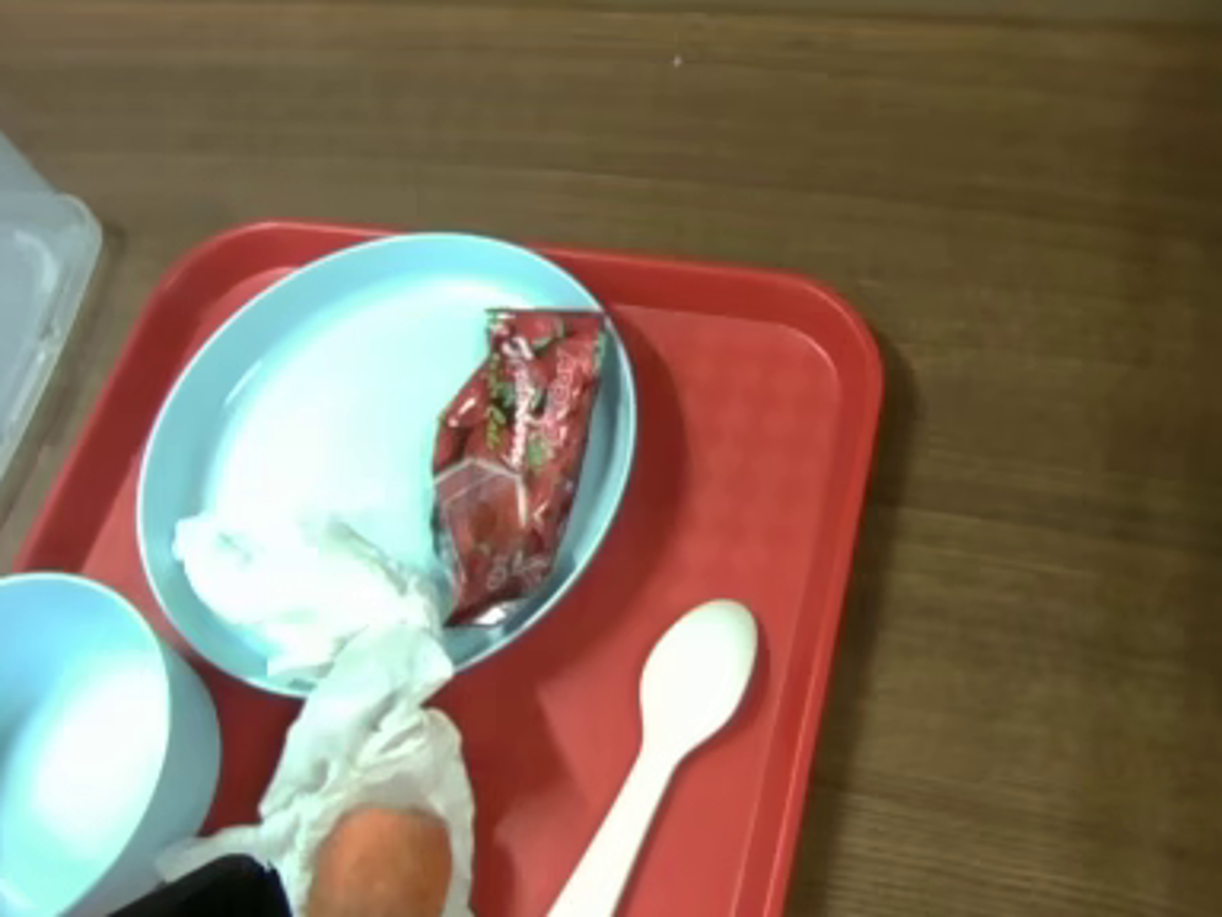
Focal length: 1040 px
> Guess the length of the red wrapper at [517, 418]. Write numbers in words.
four inches
